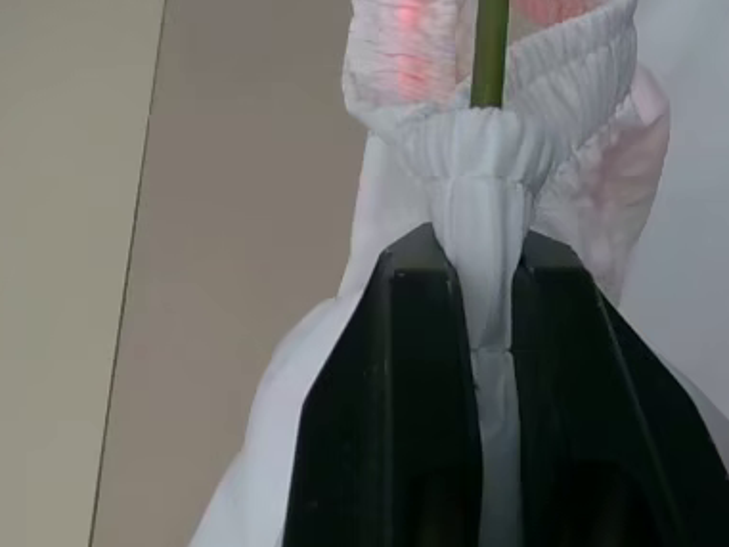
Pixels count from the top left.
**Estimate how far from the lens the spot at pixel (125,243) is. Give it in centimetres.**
Somewhere near 36.9 cm.

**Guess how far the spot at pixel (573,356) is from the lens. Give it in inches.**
About 2.7 in from the camera.

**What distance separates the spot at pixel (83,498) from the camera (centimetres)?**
Close to 31.1 cm.

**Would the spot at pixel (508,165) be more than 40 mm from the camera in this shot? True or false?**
True.

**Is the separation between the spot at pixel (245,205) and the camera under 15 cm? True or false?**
False.

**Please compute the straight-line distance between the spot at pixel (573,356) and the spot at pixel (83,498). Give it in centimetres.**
28.8 cm

